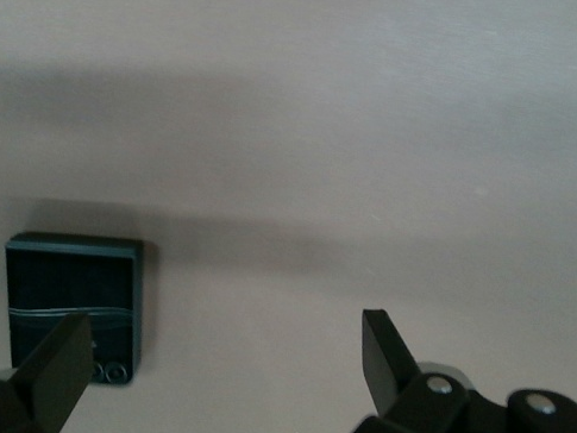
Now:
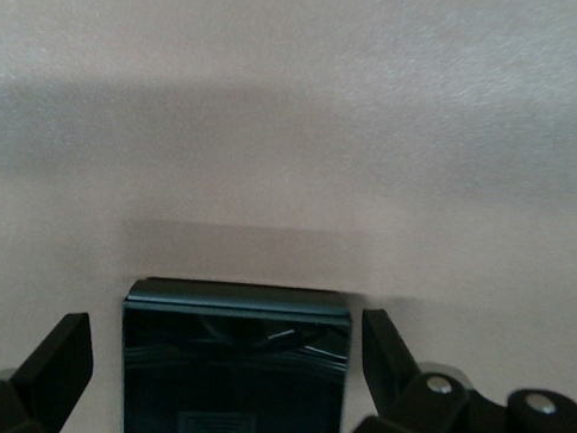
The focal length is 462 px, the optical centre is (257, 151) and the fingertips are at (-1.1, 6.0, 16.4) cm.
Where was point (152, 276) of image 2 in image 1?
[31, 230]
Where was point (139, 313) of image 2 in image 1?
[20, 254]
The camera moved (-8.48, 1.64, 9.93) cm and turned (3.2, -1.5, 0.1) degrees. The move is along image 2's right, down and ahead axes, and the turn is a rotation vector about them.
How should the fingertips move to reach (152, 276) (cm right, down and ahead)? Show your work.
Same point in image 1: (31, 230)
Lens distortion: small
With the camera's turn undone = (31, 230) rotated by (-3.2, 1.5, -0.1) degrees = (44, 256)
Disparity in x = 44 - 152 = -108 px
Pixels from centre = 44 - 257 = -213 px
Depth = (focal length * move right - pixels from centre * move ahead) / disparity = (462 * (-8.48) - (-213) * 9.93) / (-108) = (-3917.76 - (-2115.09)) / (-108) = -1802.67 / (-108) = 16.7 cm
Right of the camera = (x - centre x) * depth / focal length = (152 - 257) * 16.7 / 462 = -3.8 cm
Down from the camera = (y - centre y) * depth / focal length = (276 - 151) * 16.7 / 462 = 4.5 cm
From the fingertips = (right, down, depth) - fingertips = (-3.8, 4.5, 16.7) - (-1.1, 6.0, 16.4) = (-2.7, -1.5, 0.3) cm
Would closing now pinch that exact spot? maybe
